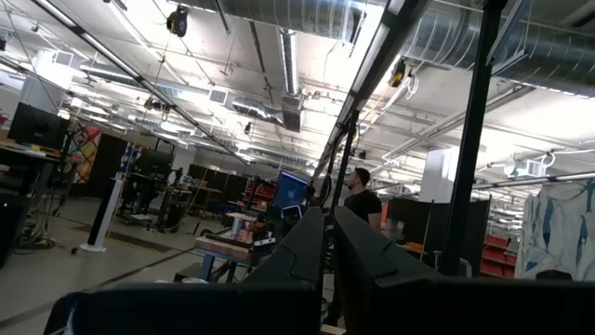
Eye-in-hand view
Depth reading at pixel (101, 282), in metres? Answer: About 2.6 meters.
How far off is pixel (27, 19) from pixel (522, 160), in metres? Answer: About 6.9 meters.
Which has the lower depth value, pixel (167, 46) or pixel (69, 282)? Answer: Pixel (69, 282).
Camera-to-pixel (522, 160) range, in metres? Answer: About 4.1 meters.
